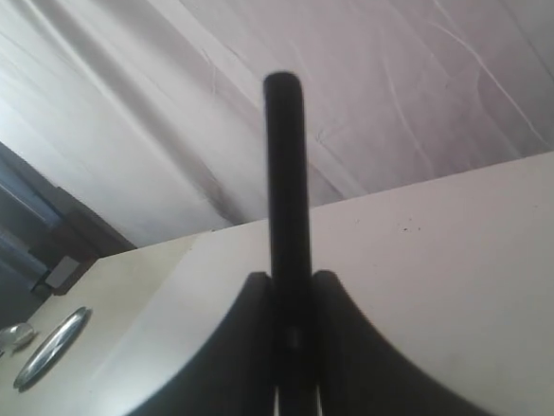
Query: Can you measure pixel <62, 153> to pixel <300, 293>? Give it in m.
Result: Close to 1.714m.
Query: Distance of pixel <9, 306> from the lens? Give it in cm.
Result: Pixel <9, 306> sits about 248.9cm away.
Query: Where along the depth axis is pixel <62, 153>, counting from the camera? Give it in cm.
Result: That's 163.1cm.
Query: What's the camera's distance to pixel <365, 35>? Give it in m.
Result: 0.580m.
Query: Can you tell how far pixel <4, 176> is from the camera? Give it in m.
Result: Approximately 2.333m.
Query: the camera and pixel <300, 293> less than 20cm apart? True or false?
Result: True.
